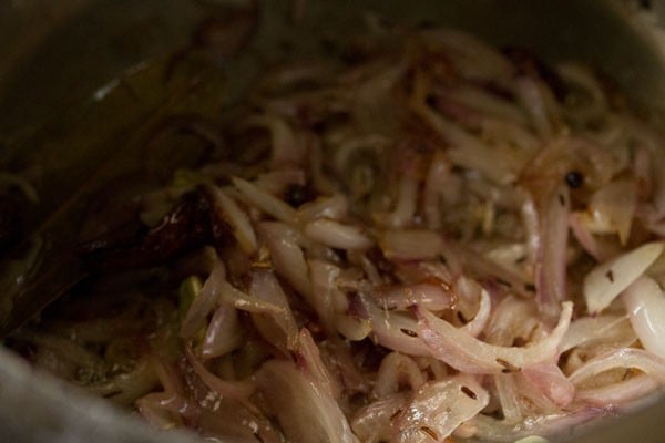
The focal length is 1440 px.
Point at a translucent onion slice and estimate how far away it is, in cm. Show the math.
Pixel: (484, 351)
Edges: (419, 336), (558, 348)
Apparent size = √((558 - 419)² + (348 - 336)²) = 140 px
Real size ≈ 3.8 cm
Depth = focal length × real size / apparent size = 1440 × 3.8 / 140 = 39.1 cm
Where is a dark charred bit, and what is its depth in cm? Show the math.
Pixel: (157, 238)
Edges: (90, 265), (211, 217)
Apparent size = √((211 - 90)² + (265 - 217)²) = 130 px
Real size ≈ 3.7 cm
Depth = focal length × real size / apparent size = 1440 × 3.7 / 130 = 41.0 cm
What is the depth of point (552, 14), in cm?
49.9
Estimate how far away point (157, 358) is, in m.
0.403
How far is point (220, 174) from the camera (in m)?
0.443
